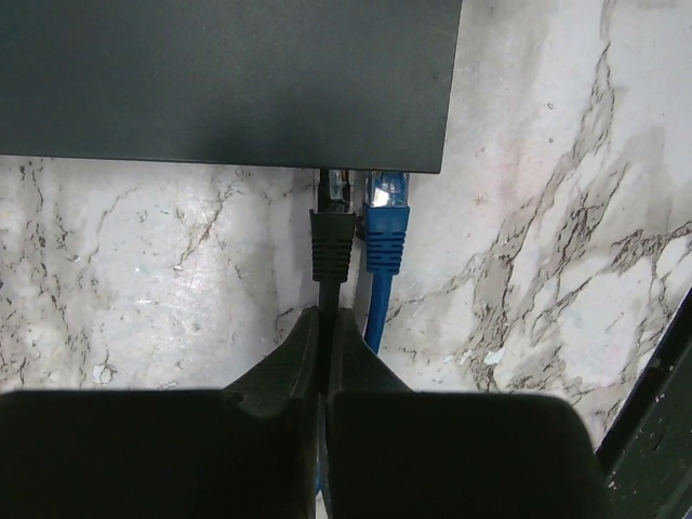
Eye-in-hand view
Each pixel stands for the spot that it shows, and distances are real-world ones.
Q: How far is the point at (21, 205) to the point at (261, 333)?
A: Roughly 83 millimeters.
Q: Between the point at (204, 201) and the point at (23, 477), how far is it?
A: Roughly 111 millimeters.
Q: How far off is the point at (517, 297) from whoever took this picture?
A: Roughly 163 millimeters.
Q: Depth of the point at (290, 490) from the viewer?
A: Roughly 66 millimeters.
Q: I need to know which of the point at (204, 201) and the point at (23, 477) is farther from the camera.
A: The point at (204, 201).
Q: How far is it from the point at (381, 81) over to the point at (517, 297)?
A: Roughly 99 millimeters.
Q: Distance of the point at (21, 205) from the lens?
A: Roughly 126 millimeters.
Q: Looking at this photo, is the point at (261, 333) or the point at (381, 81) farther from where the picture was taken?
A: The point at (261, 333).
